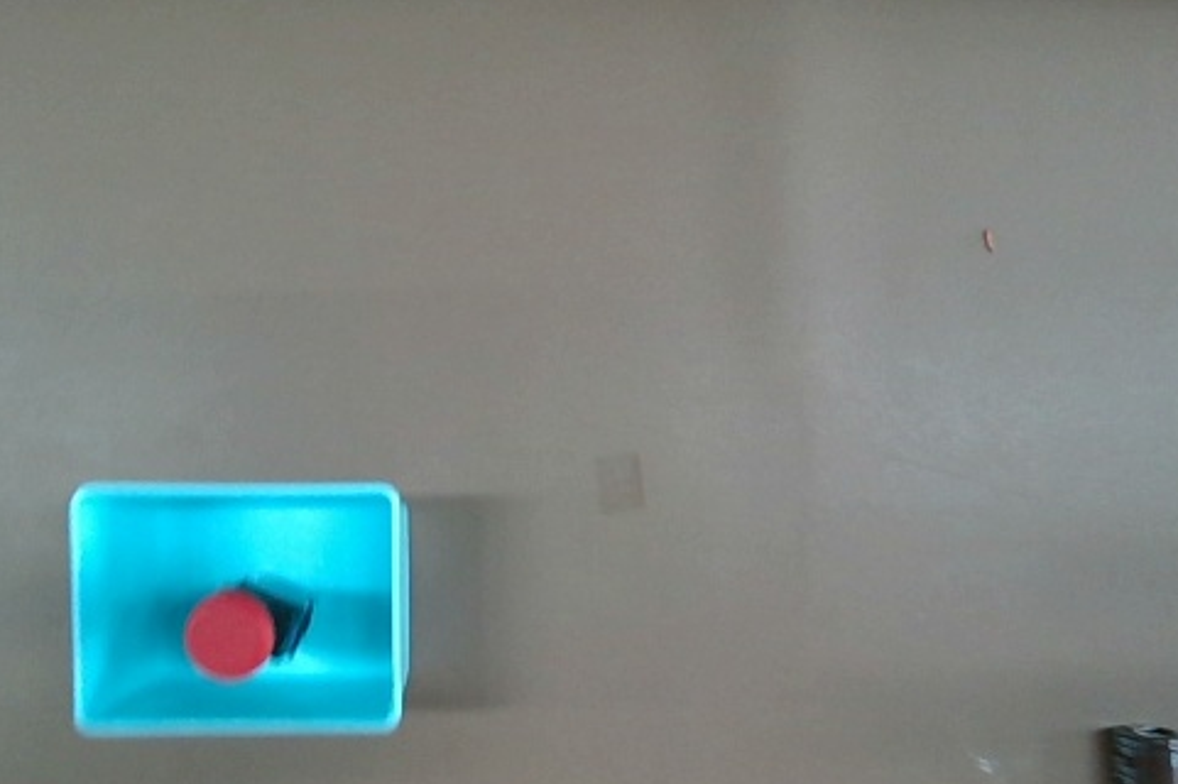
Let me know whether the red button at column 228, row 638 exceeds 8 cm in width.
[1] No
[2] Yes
1
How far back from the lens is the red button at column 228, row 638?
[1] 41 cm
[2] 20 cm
1
